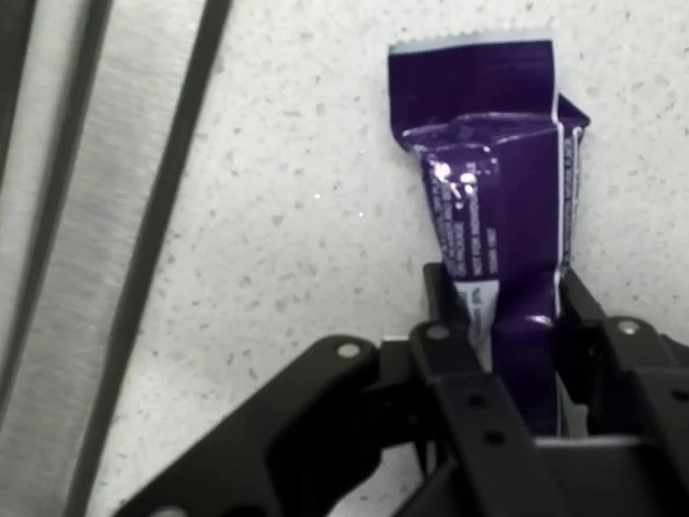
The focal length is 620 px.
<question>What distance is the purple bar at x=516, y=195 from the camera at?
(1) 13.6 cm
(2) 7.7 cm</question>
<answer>1</answer>
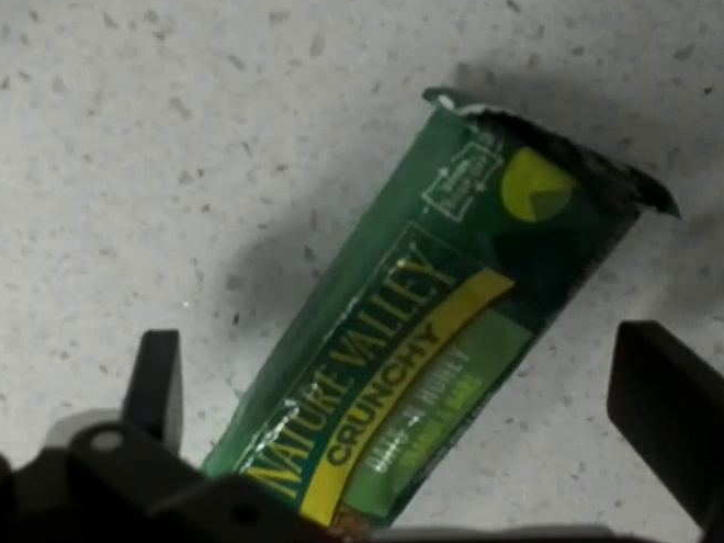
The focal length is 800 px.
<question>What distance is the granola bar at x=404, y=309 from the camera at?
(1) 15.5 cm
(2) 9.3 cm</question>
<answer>1</answer>
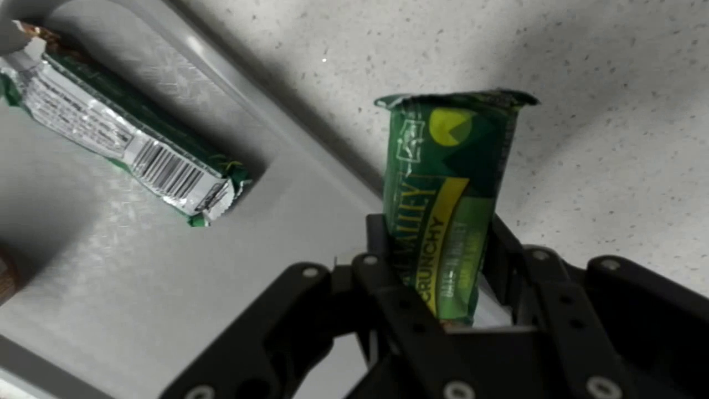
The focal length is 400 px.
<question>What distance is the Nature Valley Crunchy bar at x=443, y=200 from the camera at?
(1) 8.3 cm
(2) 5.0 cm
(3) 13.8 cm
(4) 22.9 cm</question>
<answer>3</answer>
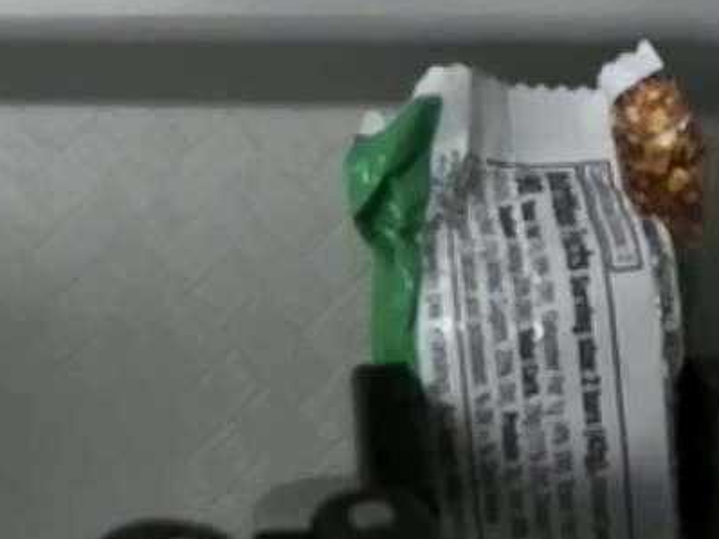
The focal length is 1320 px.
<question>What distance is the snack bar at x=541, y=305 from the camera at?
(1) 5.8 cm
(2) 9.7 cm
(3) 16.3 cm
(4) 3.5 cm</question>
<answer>3</answer>
